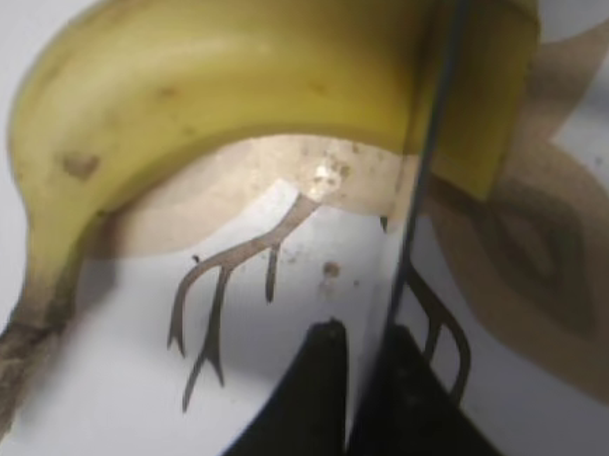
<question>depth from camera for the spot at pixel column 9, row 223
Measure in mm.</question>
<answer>Approximately 159 millimetres.</answer>
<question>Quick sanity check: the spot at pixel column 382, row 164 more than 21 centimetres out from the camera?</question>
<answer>No</answer>
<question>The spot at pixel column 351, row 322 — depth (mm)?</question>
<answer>153 millimetres, roughly.</answer>
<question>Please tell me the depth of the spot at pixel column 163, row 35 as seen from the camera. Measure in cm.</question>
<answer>It's 12 centimetres away.</answer>
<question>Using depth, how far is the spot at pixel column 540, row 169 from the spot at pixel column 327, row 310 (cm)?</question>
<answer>Around 6 centimetres.</answer>
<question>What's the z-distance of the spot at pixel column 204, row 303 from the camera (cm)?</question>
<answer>Somewhere near 16 centimetres.</answer>
